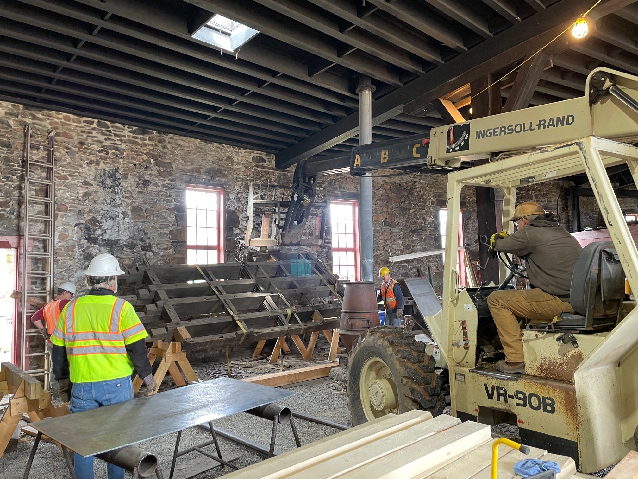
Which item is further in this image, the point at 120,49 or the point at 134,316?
the point at 120,49

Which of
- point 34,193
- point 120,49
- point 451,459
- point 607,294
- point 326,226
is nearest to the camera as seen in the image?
point 451,459

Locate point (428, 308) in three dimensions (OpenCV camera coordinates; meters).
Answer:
(2.33, 1.46, 9.73)

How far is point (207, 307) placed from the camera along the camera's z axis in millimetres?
7152

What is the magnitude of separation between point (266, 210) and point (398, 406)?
22.4ft

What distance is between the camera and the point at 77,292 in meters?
8.02

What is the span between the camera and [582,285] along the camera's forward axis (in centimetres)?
275

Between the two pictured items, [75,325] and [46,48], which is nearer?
[75,325]

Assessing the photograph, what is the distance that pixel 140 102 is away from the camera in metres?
8.00

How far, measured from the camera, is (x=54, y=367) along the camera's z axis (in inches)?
137

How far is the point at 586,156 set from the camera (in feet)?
8.70

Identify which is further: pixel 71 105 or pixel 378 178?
pixel 378 178

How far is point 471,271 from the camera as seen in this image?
6078 mm

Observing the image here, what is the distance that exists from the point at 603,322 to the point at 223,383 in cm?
282

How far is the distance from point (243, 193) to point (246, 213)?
0.44 meters

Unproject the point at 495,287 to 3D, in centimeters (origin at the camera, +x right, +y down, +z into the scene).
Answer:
(155, 42, 401)

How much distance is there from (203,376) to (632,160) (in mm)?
6208

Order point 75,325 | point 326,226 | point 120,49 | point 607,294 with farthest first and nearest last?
point 326,226 > point 120,49 > point 75,325 > point 607,294

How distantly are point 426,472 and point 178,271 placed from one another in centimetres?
688

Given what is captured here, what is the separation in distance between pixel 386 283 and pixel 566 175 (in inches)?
202

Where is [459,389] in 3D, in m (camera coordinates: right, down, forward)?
(1.05, 1.11, 3.39)

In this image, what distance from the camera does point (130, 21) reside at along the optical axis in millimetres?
5727

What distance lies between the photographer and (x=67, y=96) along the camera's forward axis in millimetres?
7707
